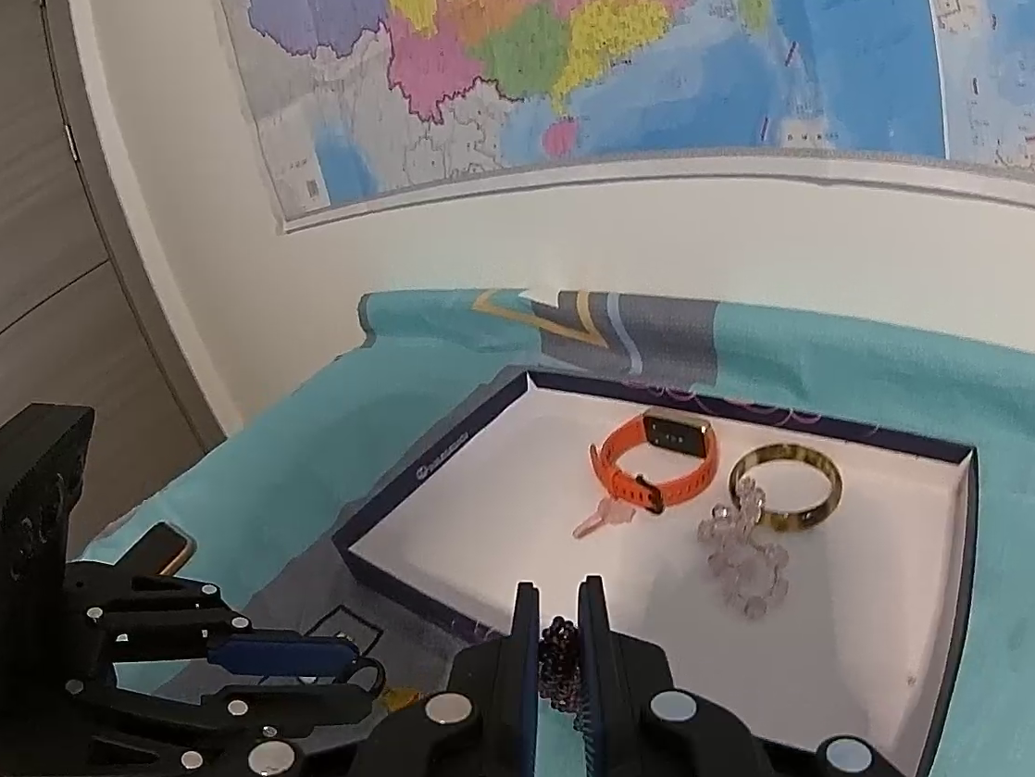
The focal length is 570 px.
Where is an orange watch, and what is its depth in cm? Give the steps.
Location: (667, 431)
Opposite edges: (605, 489), (713, 431)
Size in pixels = √((713 − 605)² + (489 − 431)²) = 123 px
Actual size ≈ 7.0 cm
Distance = focal length × actual size ÷ size in pixels = 570 × 7.0 ÷ 123 = 32.4 cm
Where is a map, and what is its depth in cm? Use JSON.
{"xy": [450, 0], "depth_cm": 35.0}
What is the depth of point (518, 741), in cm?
7.4
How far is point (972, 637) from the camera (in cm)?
18.8
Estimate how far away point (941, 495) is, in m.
0.253
